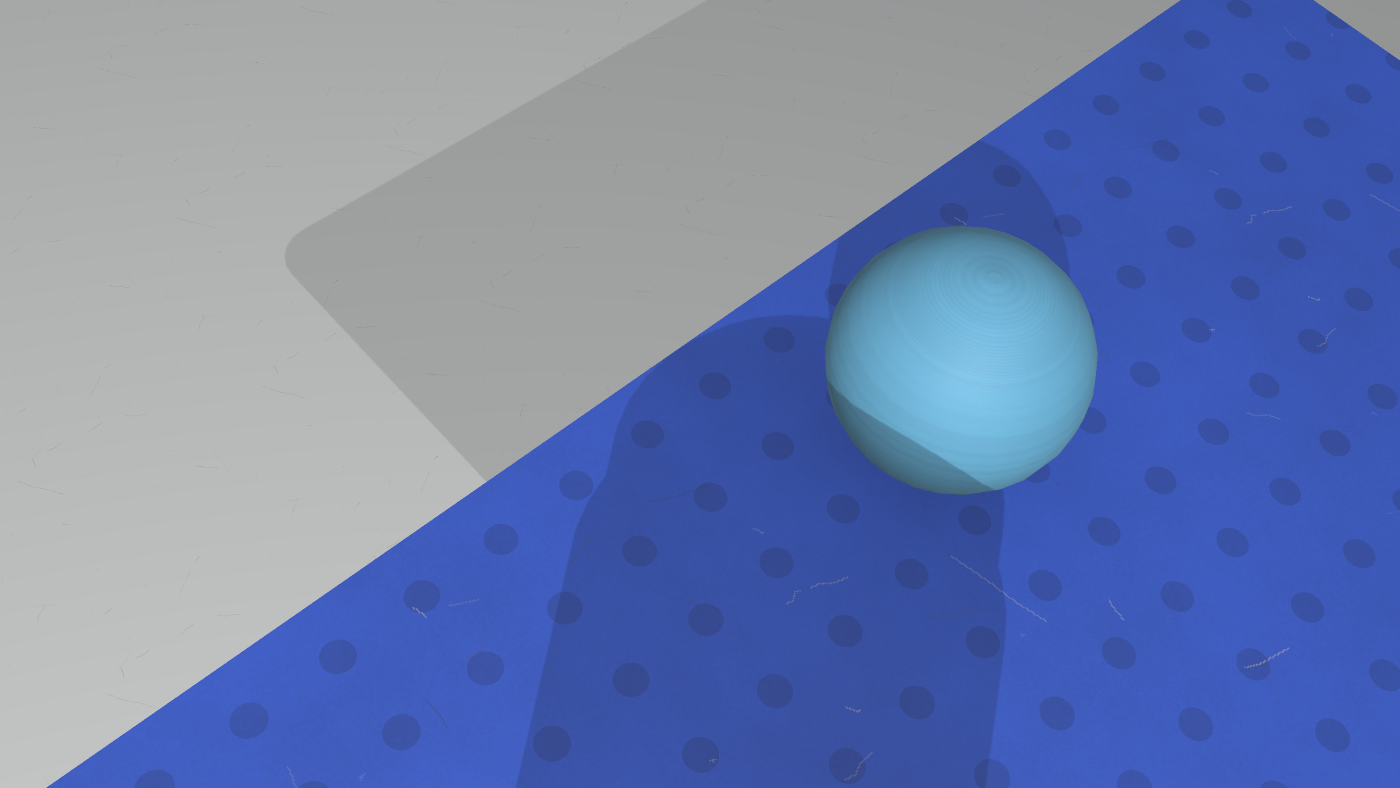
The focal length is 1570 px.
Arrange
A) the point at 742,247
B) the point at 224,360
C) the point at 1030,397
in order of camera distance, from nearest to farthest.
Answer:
the point at 1030,397, the point at 224,360, the point at 742,247

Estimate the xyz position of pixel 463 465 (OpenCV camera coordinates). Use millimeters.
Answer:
(-169, 51, 1126)

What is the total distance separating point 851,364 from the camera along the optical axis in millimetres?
318

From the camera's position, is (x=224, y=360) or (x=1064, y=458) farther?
(x=224, y=360)

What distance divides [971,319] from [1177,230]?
4.66 inches

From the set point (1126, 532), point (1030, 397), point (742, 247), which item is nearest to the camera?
point (1030, 397)

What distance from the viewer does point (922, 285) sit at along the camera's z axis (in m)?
0.311

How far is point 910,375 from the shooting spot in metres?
0.308

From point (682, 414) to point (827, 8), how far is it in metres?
1.139

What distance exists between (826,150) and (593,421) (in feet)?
3.328

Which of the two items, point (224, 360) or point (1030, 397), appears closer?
point (1030, 397)

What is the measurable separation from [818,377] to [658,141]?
0.979 m

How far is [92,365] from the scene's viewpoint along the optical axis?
113.8 cm

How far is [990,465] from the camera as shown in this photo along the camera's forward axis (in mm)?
315

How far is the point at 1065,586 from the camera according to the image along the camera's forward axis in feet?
1.110

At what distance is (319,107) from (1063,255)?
39.89 inches

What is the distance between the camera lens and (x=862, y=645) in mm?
326

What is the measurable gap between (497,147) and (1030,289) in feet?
3.369

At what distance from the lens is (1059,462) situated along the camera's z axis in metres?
0.356

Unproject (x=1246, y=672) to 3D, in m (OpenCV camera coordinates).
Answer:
(0.115, 0.059, 0.332)

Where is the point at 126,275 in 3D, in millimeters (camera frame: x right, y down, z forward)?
(-432, -89, 1184)

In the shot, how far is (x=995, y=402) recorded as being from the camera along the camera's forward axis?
306mm
